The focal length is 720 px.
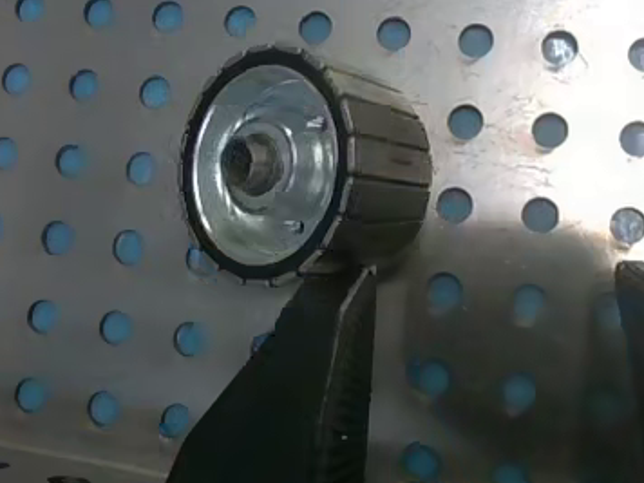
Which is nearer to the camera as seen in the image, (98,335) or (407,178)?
(407,178)

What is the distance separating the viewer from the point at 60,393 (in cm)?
14.5

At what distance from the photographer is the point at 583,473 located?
11.5cm

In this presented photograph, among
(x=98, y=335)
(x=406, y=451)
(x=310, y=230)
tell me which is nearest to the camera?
(x=310, y=230)

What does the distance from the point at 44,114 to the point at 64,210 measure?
21mm

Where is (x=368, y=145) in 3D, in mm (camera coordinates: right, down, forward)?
(7, -14, 104)

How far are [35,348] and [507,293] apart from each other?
0.302 feet

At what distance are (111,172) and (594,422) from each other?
0.10m

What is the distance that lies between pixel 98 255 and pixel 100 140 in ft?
0.08

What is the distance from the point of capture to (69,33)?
152 mm

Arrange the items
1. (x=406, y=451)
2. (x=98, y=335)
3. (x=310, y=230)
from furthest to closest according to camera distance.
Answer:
(x=98, y=335)
(x=406, y=451)
(x=310, y=230)

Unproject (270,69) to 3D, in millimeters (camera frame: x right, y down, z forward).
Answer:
(-7, -25, 107)

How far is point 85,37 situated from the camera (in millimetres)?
151

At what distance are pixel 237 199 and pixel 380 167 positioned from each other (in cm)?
2.2

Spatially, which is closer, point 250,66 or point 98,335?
point 250,66

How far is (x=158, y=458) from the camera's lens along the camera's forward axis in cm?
13.8

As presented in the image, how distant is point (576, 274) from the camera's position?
0.386 ft

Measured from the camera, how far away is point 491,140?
125 millimetres

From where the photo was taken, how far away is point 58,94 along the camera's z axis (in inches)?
5.97

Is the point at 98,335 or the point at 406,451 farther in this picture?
the point at 98,335

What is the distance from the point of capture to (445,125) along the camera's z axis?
5.02 inches

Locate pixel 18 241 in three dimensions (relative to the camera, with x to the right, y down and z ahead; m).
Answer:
(-0.059, 0.000, 0.151)

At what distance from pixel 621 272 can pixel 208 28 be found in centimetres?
9.1
